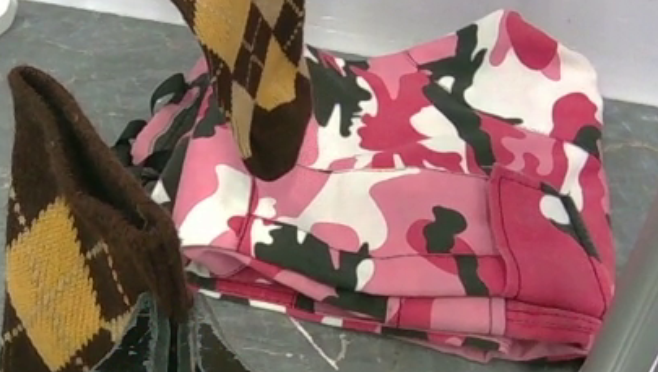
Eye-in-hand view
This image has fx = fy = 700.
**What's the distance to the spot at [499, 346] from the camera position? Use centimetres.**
I'd estimate 40.0 cm.

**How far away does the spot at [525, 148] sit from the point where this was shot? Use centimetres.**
I'd estimate 51.4 cm.

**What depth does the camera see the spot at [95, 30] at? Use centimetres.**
About 65.3 cm from the camera.

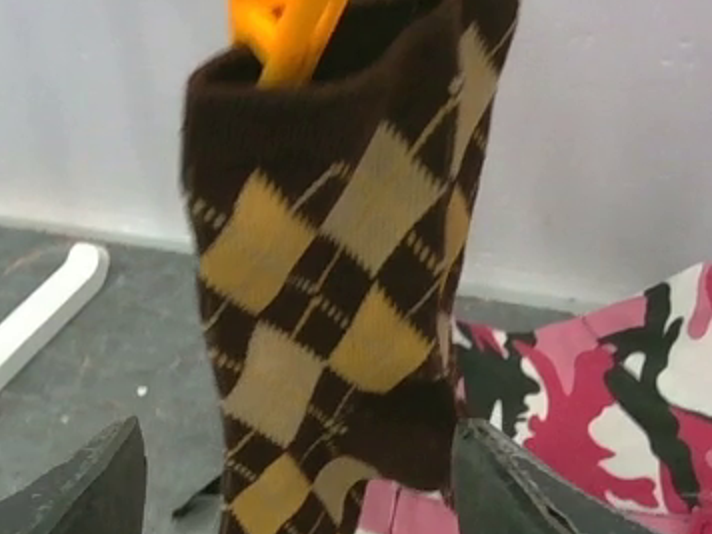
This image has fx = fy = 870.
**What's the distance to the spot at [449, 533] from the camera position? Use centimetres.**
I'd estimate 44.7 cm.

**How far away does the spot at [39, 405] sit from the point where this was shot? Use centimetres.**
I'd estimate 58.8 cm.

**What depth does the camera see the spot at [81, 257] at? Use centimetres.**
About 68.0 cm from the camera.

